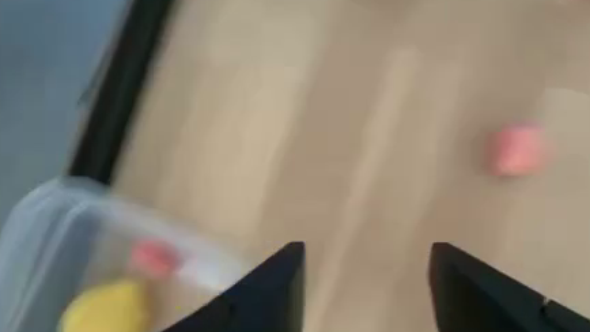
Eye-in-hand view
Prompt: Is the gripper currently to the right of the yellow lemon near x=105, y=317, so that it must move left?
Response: yes

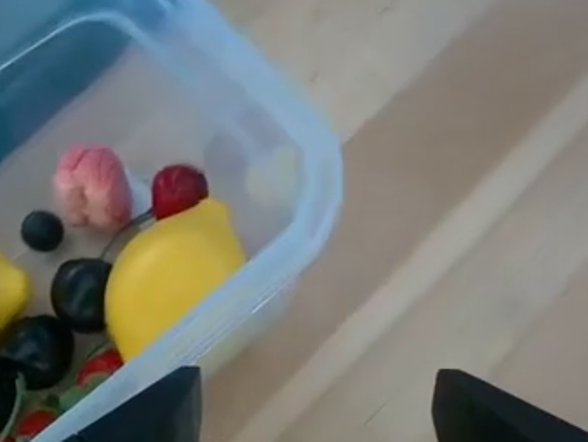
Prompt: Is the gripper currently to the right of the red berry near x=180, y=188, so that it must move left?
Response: yes

